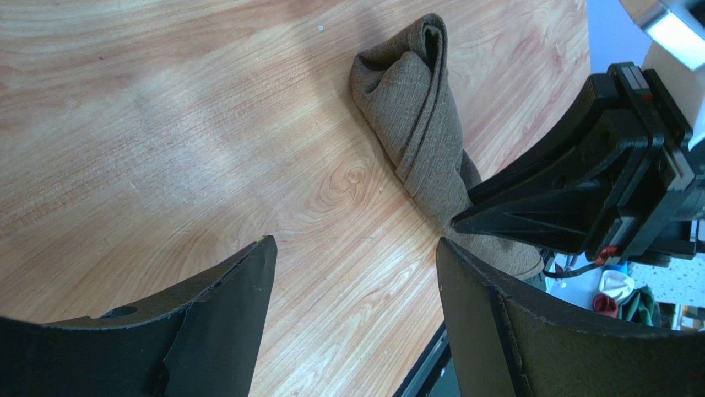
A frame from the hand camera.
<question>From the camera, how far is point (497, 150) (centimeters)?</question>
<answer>36.3 cm</answer>
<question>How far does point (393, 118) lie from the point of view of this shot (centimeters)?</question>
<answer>21.8 cm</answer>
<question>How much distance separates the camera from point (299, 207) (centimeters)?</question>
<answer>19.6 cm</answer>
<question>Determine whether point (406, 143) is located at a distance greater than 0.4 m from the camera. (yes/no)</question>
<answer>no</answer>
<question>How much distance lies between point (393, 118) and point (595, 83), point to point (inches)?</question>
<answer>4.2 in</answer>
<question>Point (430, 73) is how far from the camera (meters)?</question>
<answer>0.216 m</answer>
